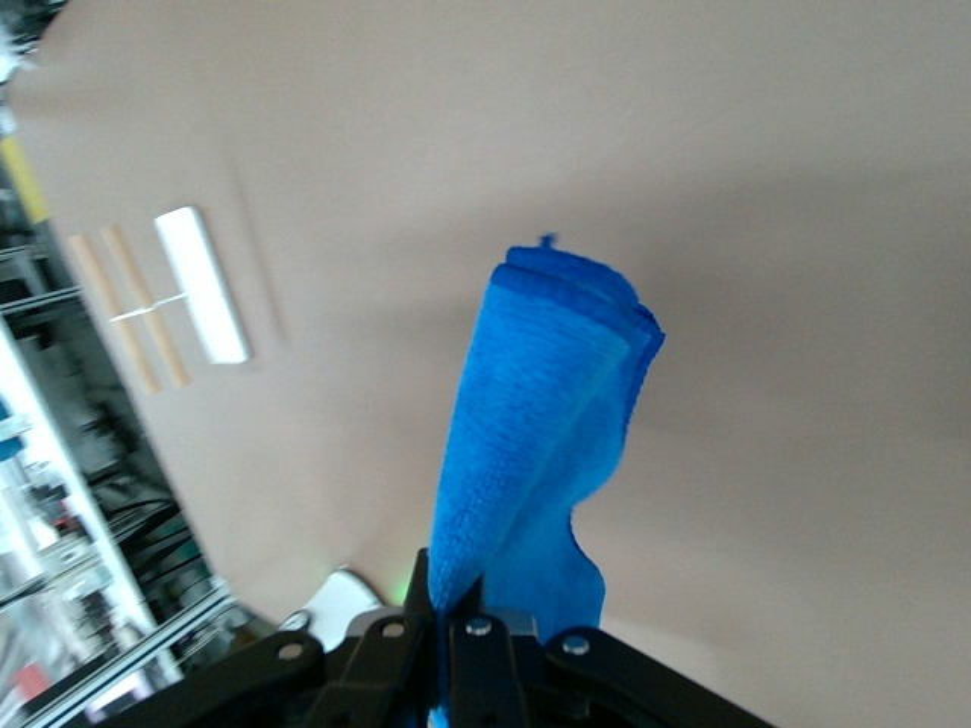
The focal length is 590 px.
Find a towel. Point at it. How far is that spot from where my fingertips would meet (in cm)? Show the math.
Where the fingertips would meet: at (450, 580), depth ≈ 16.4 cm
Towel: at (565, 348), depth ≈ 13.4 cm
Forward = object depth - fingertip depth = 13.4 - 16.4 = -3.0 cm
Right of the fingertips ≈ 2.8 cm
Down from the fingertips ≈ -6.4 cm
Straight-line distance = √(forward² + right² + down²) = √((-3.0)² + 2.8² + (-6.4)²) = 7.6 cm
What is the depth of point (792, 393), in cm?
42.1
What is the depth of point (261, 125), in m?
0.674
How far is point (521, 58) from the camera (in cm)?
45.0
